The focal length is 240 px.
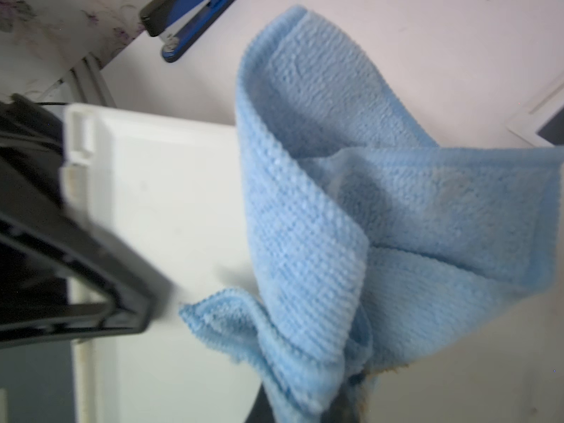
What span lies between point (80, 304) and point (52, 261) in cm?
2.0

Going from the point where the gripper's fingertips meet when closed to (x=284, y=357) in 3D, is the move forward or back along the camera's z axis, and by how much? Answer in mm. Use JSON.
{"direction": "back", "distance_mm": 31}

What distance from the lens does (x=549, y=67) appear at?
7.95 inches

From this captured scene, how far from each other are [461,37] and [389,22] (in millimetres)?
82

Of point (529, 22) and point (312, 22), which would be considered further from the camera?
point (529, 22)

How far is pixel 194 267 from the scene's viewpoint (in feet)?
0.318

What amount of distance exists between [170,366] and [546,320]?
247 mm

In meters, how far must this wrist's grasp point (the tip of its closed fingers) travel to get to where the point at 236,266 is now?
0.039

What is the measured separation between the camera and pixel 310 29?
70mm

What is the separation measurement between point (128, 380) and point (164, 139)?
9.8 centimetres

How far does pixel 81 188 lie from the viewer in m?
0.092

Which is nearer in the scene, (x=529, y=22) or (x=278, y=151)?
(x=278, y=151)

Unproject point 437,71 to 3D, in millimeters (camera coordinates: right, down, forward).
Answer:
(165, -138, 238)

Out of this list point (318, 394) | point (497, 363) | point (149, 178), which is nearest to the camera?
point (318, 394)

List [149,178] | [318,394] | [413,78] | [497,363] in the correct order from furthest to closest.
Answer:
[413,78] → [497,363] → [149,178] → [318,394]

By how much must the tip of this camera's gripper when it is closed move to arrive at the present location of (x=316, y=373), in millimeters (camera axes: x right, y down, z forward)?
(2, -11, -34)

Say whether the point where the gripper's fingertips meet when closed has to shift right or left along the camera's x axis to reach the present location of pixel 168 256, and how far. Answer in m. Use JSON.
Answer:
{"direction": "left", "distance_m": 0.051}

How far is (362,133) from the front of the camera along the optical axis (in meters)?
0.086

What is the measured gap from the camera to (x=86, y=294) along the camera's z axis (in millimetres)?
93

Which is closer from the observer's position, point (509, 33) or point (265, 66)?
point (265, 66)

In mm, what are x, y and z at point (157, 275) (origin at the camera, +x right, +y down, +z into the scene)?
(-48, 23, 97)

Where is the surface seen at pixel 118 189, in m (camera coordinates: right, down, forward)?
(-0.061, -0.008, 0.093)

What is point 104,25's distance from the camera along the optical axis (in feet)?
1.502

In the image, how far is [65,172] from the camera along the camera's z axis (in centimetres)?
8.8

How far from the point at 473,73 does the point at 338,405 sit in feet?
0.984

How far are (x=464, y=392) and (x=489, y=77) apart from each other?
26.2 centimetres

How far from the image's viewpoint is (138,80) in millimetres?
408
